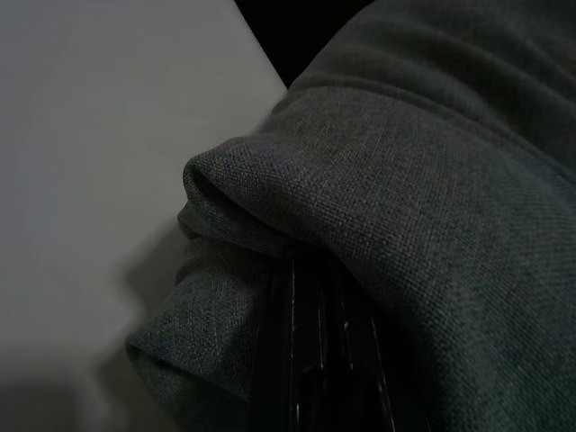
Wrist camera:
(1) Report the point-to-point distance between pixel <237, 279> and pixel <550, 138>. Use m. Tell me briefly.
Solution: Just about 0.098 meters.
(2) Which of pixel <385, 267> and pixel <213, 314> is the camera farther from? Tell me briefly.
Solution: Probably pixel <213, 314>.
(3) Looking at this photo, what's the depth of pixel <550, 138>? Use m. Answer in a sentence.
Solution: Its depth is about 0.105 meters.
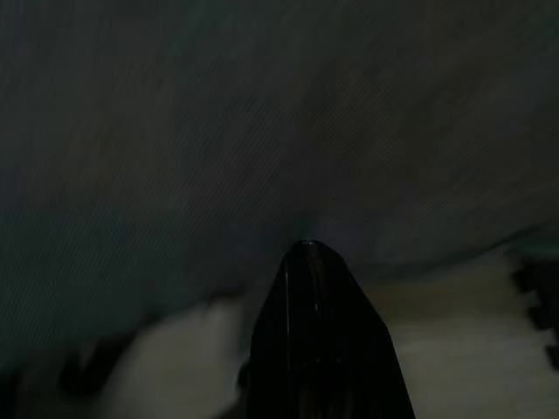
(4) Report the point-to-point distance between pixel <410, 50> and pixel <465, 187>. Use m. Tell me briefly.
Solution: Just about 0.045 meters.
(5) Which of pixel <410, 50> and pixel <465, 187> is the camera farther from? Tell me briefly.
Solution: Probably pixel <465, 187>.
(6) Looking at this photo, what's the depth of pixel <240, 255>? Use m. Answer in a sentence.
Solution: Its depth is about 0.103 meters.
